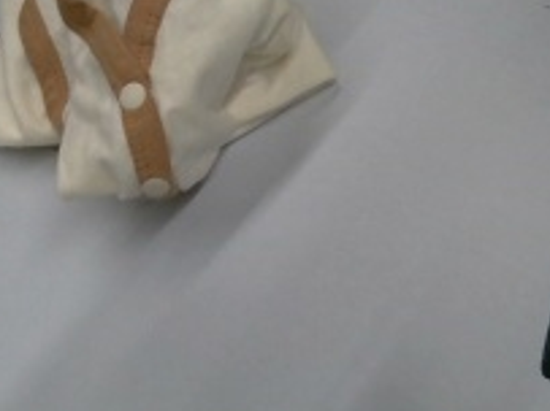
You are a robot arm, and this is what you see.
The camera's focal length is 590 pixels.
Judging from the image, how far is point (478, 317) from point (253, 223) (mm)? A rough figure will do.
79
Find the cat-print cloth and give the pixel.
no cat-print cloth visible
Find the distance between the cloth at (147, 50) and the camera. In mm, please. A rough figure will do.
189
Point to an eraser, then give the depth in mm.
no eraser visible
